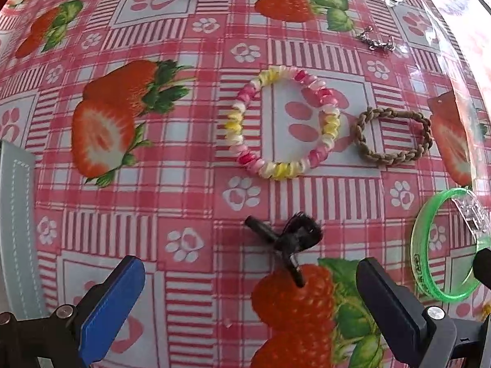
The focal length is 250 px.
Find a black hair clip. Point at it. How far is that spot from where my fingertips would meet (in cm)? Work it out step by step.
Where the fingertips would meet: at (248, 251), depth ~ 13.1 cm
Black hair clip: at (302, 233), depth ~ 11.6 cm
Ahead = object depth - fingertip depth = 11.6 - 13.1 = -1.5 cm
Right of the fingertips ~ 2.5 cm
Down from the fingertips ~ -1.2 cm
Distance = sqrt(ahead**2 + right**2 + down**2) = sqrt((-1.5)**2 + 2.5**2 + (-1.2)**2) = 3.2 cm
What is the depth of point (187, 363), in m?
0.11
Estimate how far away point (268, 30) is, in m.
0.16
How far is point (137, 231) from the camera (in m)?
0.13
